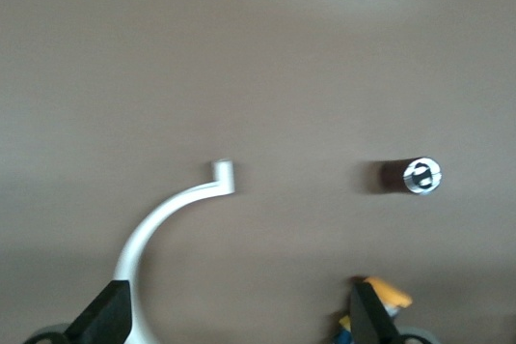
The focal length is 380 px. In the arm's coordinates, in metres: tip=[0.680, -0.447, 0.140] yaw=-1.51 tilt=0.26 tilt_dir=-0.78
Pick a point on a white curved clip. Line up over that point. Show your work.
White curved clip: at (137, 243)
Going straight down, the gripper lands at: (218, 251)
Error right in the picture: about -0.060 m
Error up in the picture: about 0.011 m
Picture right, in the arm's axes = (cos(yaw), sin(yaw)) = (cos(-1.51), sin(-1.51)) = (0.061, -0.998)
Picture up, in the arm's axes = (-sin(yaw), cos(yaw)) = (0.998, 0.061)
Move = error right * picture right + error up * picture up = -0.060 * (0.061, -0.998) + 0.011 * (0.998, 0.061) = (0.007, 0.061) m
Goal = tip + move = (0.680, -0.447) + (0.007, 0.061) = (0.687, -0.386) m
Distance to move = sqrt(0.007^2 + 0.061^2) = 0.061 m
Lined up already (within 0.02 m)? 0.061 >= 0.02, so no
